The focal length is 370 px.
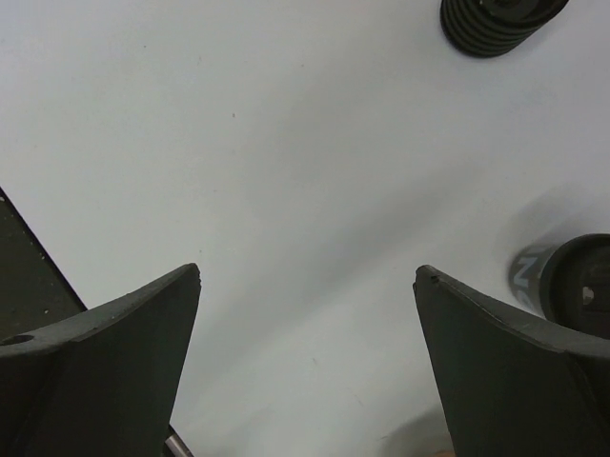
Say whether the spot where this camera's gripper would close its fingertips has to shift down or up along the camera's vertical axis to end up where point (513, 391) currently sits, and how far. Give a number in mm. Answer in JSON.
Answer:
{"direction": "down", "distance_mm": 17}

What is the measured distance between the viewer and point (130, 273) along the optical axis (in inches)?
15.32

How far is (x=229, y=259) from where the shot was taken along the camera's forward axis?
384 millimetres

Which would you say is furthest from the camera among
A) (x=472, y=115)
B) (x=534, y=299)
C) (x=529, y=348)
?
(x=472, y=115)

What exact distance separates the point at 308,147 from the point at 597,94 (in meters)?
0.293

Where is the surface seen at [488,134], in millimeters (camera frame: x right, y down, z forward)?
(180, -97, 372)

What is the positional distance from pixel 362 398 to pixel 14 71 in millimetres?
503

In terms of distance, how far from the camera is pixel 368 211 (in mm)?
377

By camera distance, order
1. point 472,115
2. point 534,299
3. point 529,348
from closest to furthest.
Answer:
point 529,348 < point 534,299 < point 472,115

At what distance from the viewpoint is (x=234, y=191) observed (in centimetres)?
38.4

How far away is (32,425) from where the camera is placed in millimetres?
64

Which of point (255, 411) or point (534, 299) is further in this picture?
point (255, 411)

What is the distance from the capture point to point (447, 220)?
373 millimetres

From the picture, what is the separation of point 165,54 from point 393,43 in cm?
23.7

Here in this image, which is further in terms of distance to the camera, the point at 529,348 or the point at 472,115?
the point at 472,115

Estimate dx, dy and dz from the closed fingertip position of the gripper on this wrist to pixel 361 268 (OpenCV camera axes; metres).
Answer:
(0.054, 0.020, 0.228)

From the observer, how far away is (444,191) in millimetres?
374

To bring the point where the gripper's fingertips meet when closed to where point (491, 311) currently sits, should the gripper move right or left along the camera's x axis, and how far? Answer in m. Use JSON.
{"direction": "right", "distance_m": 0.047}

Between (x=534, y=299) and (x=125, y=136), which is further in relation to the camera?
(x=125, y=136)

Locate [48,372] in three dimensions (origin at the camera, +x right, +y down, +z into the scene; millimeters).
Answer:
(-45, 25, 64)

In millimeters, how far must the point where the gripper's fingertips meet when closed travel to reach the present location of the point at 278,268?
235

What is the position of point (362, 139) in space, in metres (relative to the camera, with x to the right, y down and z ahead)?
(0.054, -0.093, 0.378)

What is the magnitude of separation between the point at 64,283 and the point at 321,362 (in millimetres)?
284

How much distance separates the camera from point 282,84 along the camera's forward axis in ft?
1.253

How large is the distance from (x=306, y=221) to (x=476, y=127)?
195 millimetres

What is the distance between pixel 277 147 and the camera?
15.04 inches

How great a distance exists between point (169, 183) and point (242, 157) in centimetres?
8.2
